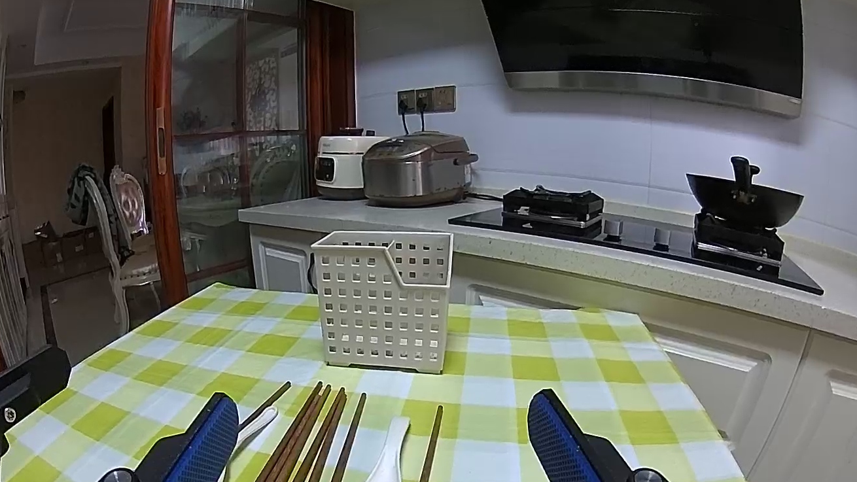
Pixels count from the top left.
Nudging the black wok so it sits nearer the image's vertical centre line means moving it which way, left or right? left
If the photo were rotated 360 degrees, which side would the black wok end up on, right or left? right
